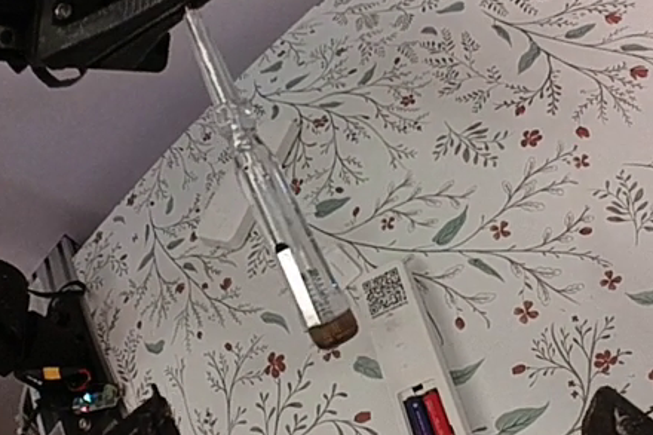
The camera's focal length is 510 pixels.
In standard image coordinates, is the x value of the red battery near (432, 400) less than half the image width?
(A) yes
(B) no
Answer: B
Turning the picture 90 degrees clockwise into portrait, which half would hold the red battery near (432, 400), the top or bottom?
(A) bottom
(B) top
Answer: A
